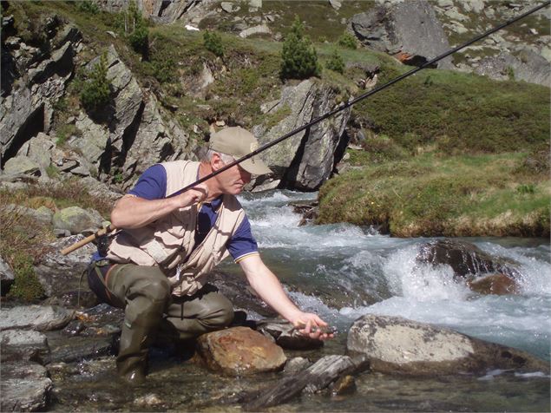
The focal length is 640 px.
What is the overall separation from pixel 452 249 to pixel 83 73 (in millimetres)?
18966

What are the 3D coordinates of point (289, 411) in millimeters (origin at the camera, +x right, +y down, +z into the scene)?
(109, 1612, 5059)

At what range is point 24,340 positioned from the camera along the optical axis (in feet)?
20.9

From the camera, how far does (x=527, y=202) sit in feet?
55.5

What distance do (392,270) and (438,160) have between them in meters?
15.0

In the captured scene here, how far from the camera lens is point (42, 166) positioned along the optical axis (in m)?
20.5

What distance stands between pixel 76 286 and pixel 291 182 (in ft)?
78.9

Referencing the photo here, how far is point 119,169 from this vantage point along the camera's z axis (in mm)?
26797

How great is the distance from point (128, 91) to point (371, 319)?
2223cm

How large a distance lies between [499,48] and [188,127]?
4910 centimetres

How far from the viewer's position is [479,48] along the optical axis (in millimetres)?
68938

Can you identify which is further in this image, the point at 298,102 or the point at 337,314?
the point at 298,102

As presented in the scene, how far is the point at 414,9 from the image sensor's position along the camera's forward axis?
54938 mm

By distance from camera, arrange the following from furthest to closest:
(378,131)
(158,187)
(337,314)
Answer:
1. (378,131)
2. (337,314)
3. (158,187)

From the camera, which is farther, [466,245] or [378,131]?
[378,131]

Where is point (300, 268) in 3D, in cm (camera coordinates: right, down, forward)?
(48, 118, 1223)

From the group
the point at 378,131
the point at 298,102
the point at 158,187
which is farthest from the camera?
the point at 378,131

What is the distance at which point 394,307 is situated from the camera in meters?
9.80

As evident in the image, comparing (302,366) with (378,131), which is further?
(378,131)

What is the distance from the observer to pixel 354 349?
6645 mm

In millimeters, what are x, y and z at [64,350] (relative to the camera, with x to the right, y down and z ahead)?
(-2105, 1442, 6430)

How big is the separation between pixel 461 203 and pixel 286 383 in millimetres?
13401

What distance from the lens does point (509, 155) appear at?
2561 cm
